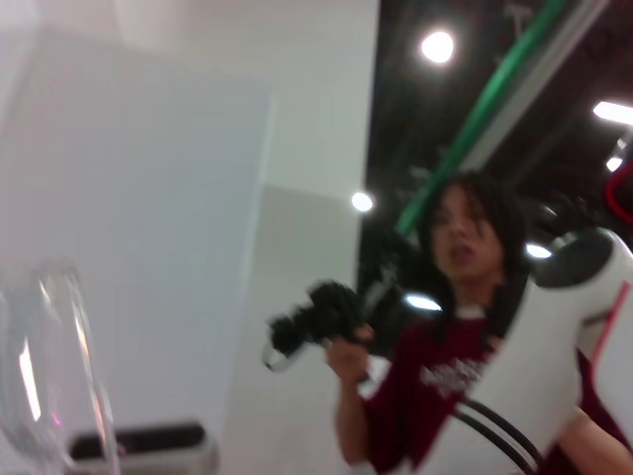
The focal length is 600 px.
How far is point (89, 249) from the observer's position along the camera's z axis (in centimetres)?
78.9

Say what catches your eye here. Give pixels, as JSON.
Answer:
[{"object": "person", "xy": [455, 336]}, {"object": "glasses", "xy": [54, 376]}]

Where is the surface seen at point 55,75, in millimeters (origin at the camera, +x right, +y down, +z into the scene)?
(-362, -235, 869)

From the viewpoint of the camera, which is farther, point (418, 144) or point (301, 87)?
point (418, 144)

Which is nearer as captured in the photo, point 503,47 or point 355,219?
point 355,219

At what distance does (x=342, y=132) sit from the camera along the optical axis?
1940mm

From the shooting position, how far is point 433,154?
3.71 meters

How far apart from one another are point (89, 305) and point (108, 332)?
0.04 meters

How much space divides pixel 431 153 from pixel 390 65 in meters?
0.65

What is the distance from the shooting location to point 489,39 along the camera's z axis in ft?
9.99

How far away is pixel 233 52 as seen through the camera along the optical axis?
1958mm

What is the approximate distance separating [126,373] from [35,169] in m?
0.30

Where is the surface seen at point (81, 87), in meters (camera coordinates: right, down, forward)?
(-0.327, -0.219, 0.872)

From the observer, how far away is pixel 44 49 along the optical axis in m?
0.88

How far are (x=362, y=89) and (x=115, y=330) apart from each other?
4.838 feet

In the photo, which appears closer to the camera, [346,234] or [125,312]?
[125,312]

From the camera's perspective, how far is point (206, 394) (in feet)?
2.49

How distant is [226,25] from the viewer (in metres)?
1.99
